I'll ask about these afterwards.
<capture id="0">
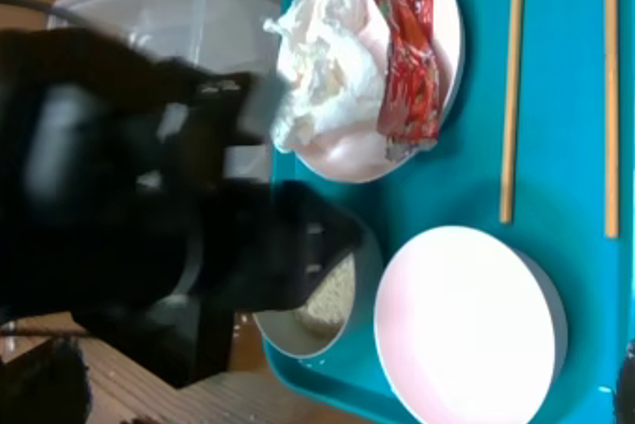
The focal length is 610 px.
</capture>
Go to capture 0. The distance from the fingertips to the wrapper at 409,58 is 13.4 inches.
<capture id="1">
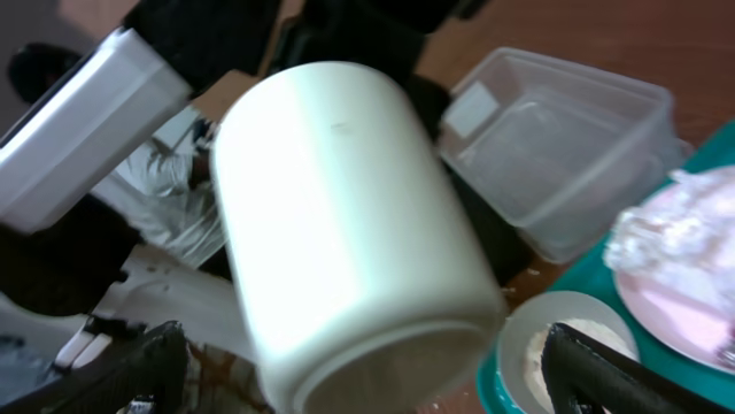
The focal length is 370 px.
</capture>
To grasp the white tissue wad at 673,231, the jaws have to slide right.
